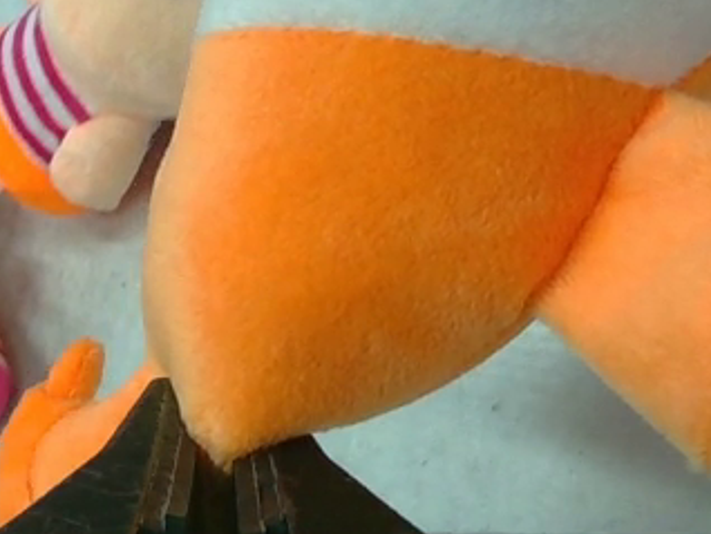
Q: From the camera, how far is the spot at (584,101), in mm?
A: It's roughly 112 mm from the lens.
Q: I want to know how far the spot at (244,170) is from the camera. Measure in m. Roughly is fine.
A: I'd estimate 0.11 m.
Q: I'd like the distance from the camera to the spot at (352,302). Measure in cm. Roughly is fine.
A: Roughly 11 cm.
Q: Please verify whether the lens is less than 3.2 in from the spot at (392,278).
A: No
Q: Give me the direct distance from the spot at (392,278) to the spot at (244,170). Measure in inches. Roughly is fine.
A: Around 1 in.
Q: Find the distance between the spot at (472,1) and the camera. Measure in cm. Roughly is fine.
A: About 11 cm from the camera.
